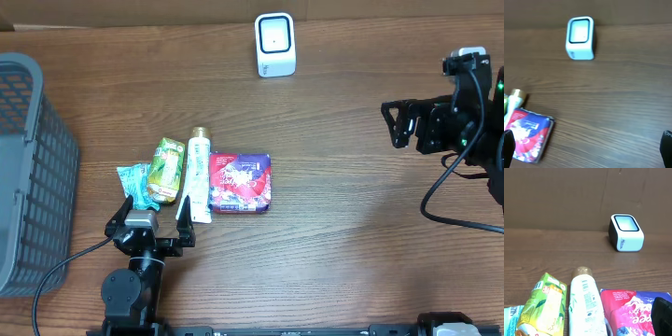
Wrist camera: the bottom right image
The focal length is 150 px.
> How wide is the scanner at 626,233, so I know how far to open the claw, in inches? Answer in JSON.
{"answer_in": 4.5}
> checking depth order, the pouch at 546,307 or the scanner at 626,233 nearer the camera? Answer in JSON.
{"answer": "pouch"}
